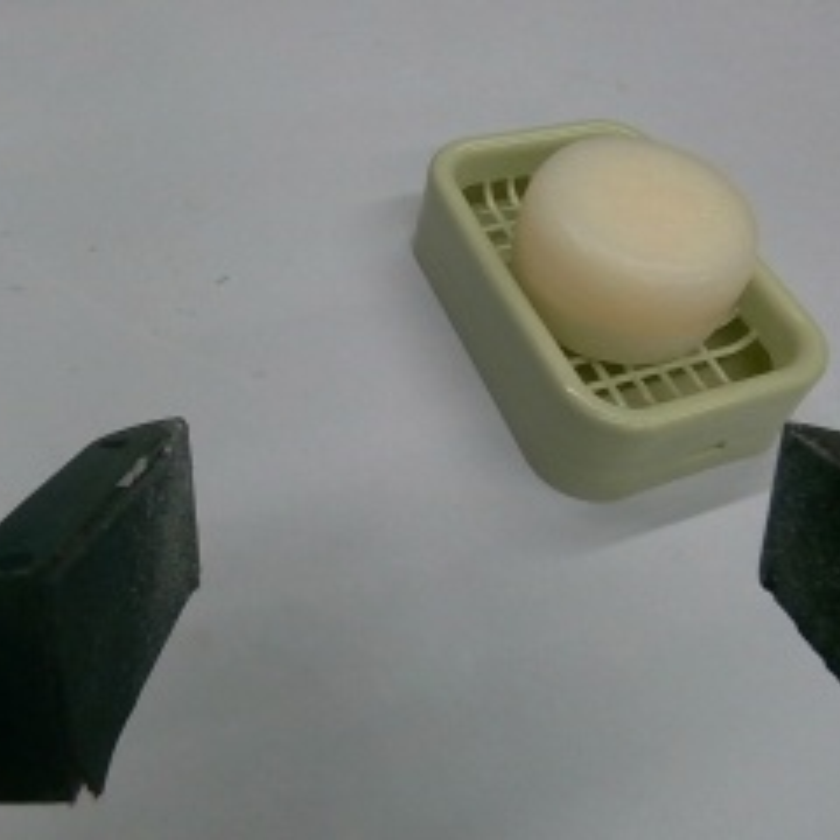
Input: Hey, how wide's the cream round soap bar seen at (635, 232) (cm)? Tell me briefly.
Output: Something like 6.3 centimetres.
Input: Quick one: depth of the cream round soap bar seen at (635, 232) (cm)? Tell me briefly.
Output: Approximately 19.9 centimetres.
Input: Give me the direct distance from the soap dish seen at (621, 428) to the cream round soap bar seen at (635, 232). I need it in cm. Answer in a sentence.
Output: It's about 5.3 centimetres.
